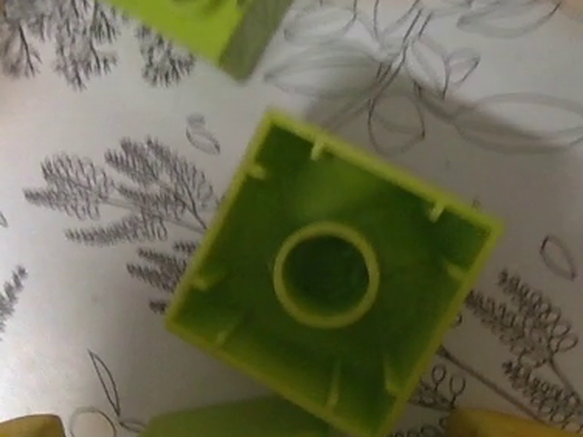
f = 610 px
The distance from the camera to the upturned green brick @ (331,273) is 8 cm.
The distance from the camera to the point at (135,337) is 10 cm.
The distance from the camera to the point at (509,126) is 9 cm.
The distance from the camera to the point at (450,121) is 9 cm.
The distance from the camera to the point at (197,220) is 10 cm.
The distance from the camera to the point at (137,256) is 10 cm.
